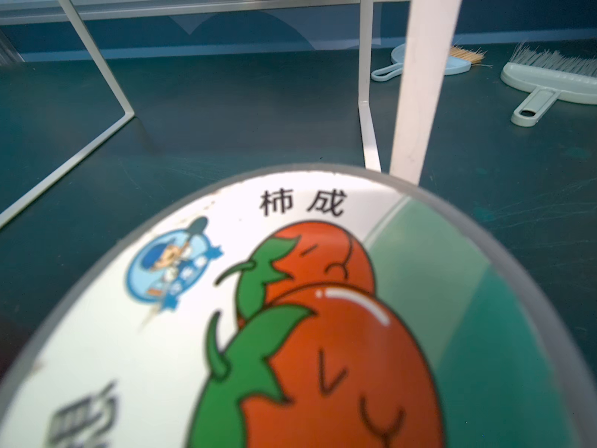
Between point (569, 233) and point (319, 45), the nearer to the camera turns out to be point (569, 233).
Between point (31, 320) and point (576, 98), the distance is 18.9 in.
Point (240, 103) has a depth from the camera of 13.1 in.
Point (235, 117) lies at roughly 12.0 in from the camera.
